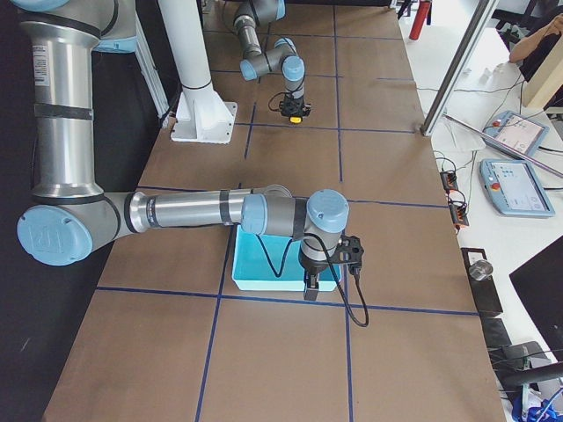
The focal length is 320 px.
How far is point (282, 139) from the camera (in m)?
1.431
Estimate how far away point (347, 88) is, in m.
1.641
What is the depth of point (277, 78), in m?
1.685
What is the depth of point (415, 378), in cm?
89.1
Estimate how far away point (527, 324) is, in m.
1.074
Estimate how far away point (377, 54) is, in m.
1.815
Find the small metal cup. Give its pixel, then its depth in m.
(480, 269), 1.086 m
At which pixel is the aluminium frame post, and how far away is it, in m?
(483, 13), 1.018 m
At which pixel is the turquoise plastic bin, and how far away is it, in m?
(261, 263), 1.073 m
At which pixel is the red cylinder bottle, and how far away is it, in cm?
(419, 21), 202.1 cm
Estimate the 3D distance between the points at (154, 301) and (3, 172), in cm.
51.9
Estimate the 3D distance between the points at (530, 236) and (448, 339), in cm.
64.4
